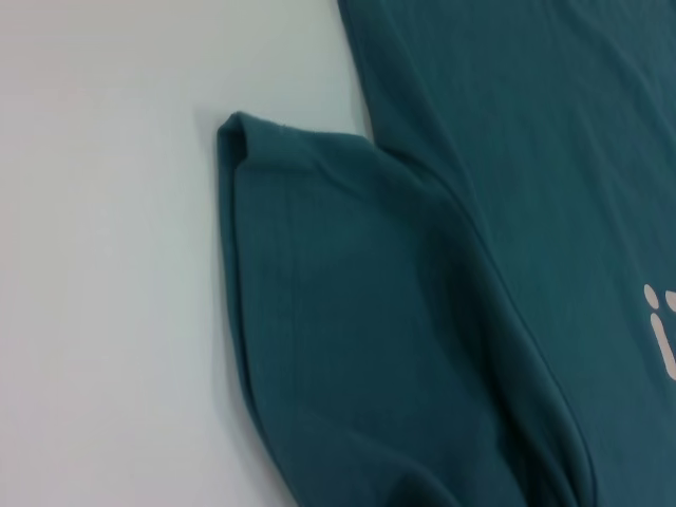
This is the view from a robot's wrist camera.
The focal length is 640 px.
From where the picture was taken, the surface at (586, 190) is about 35 centimetres away.
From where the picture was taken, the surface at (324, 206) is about 24 centimetres away.
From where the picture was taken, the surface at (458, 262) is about 25 centimetres away.
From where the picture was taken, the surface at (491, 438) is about 23 centimetres away.
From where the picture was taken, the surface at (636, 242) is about 35 centimetres away.
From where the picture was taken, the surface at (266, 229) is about 22 centimetres away.
